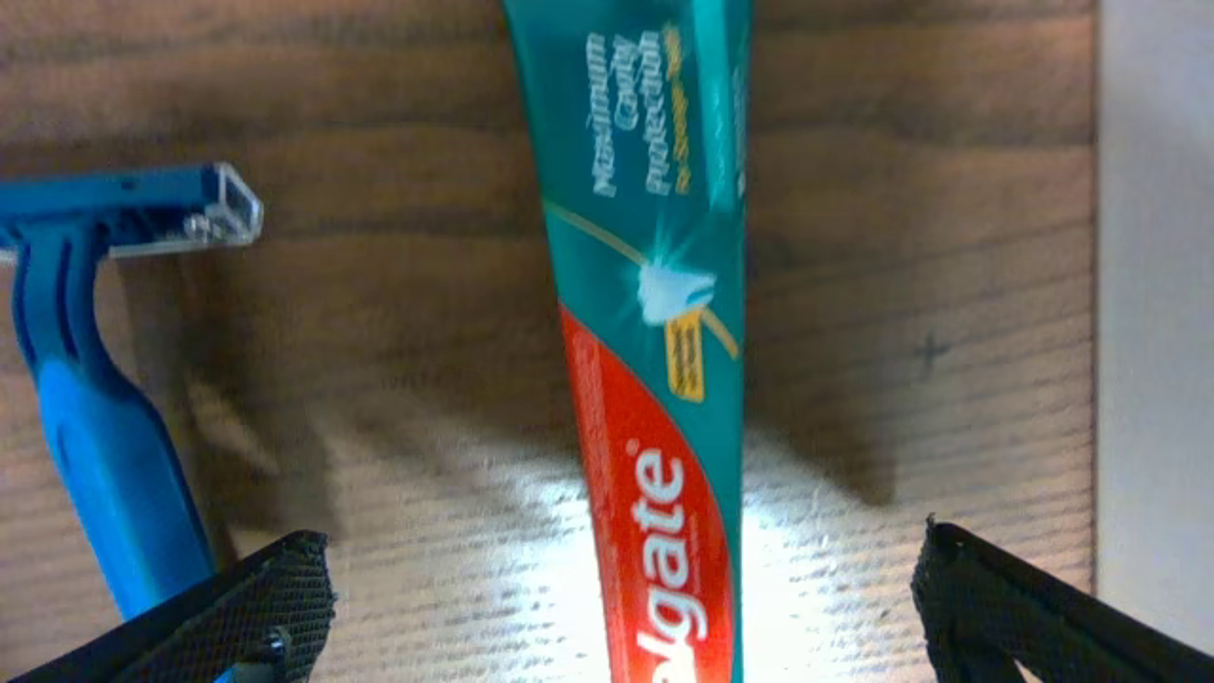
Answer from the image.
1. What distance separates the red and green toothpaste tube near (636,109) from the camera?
75 millimeters
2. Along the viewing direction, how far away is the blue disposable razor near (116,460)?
79 millimeters
